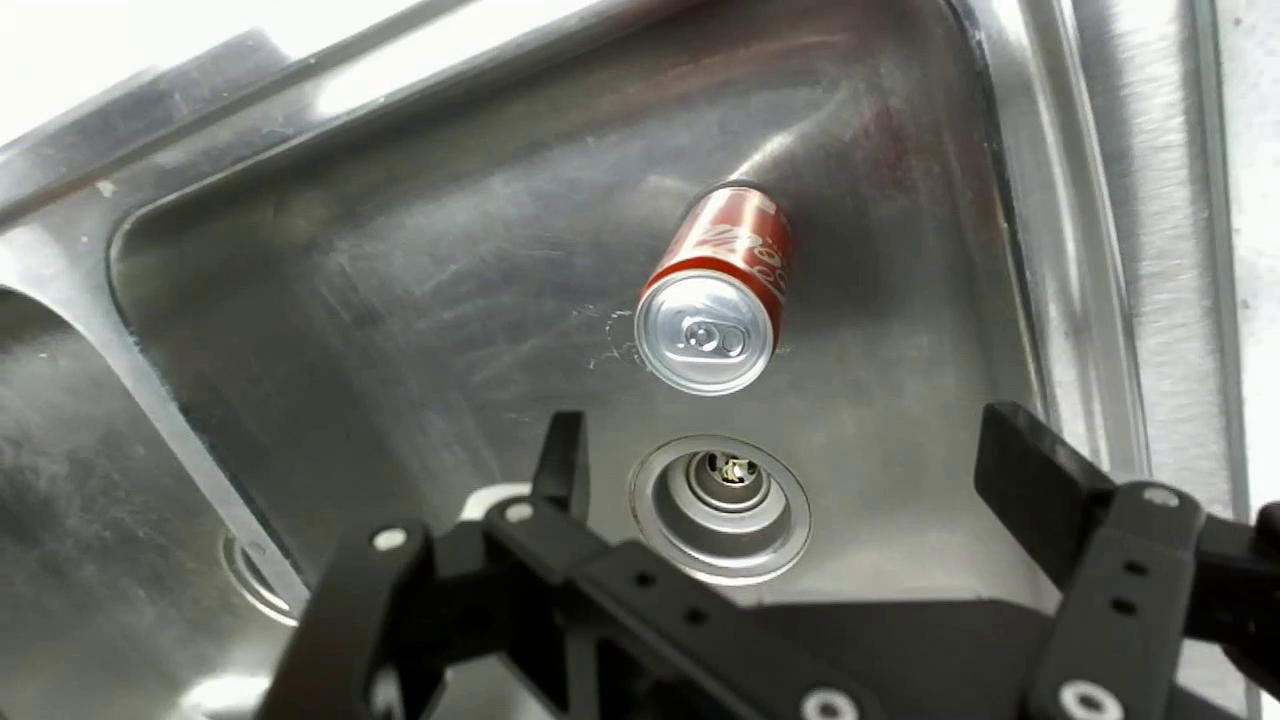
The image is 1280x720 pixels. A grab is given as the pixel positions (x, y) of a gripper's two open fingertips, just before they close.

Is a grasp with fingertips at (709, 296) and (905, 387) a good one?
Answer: No

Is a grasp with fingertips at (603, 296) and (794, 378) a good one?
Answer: Yes

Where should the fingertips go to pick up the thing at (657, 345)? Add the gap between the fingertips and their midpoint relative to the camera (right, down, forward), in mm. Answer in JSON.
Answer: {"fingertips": [[627, 269], [803, 331]], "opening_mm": 77, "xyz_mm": [28, -21, 302]}

